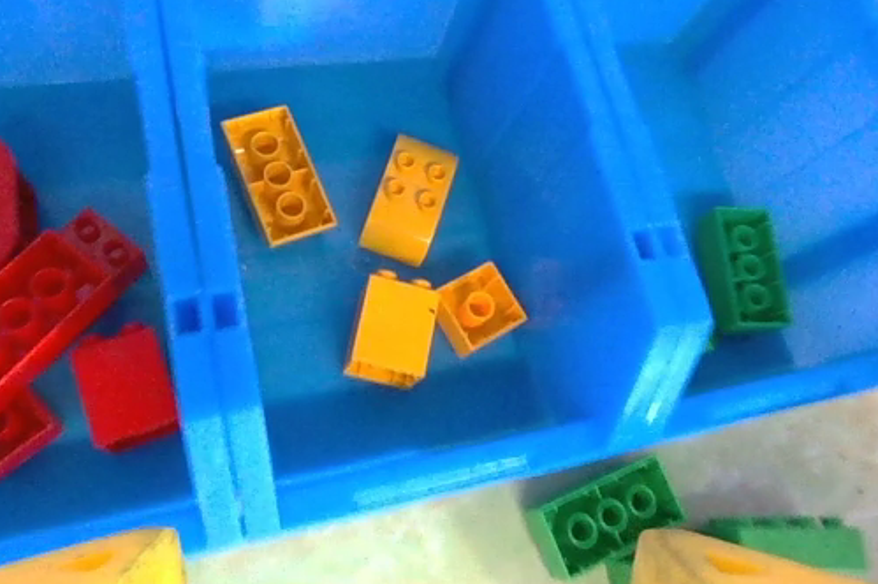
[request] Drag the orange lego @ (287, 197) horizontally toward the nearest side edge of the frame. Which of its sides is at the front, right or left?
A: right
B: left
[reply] B
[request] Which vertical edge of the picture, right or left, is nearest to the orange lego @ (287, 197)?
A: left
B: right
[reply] A
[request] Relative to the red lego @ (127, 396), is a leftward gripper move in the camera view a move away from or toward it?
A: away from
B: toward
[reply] B
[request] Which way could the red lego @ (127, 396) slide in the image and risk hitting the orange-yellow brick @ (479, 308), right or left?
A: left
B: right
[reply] B
